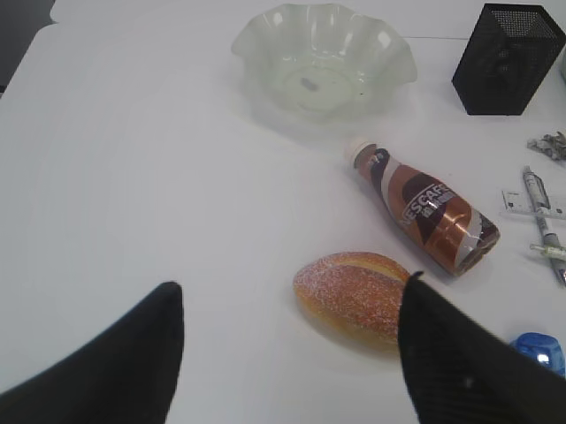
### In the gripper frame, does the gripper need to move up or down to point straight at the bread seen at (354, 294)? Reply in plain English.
In the gripper's frame, pointing straight at the bread seen at (354, 294) requires the gripper to move down.

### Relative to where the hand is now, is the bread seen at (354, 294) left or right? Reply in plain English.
With the gripper as reference, the bread seen at (354, 294) sits to the right.

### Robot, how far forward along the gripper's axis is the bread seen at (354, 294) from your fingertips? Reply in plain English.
The gripper's remaining advance to be level with the bread seen at (354, 294) is 0.168 m.

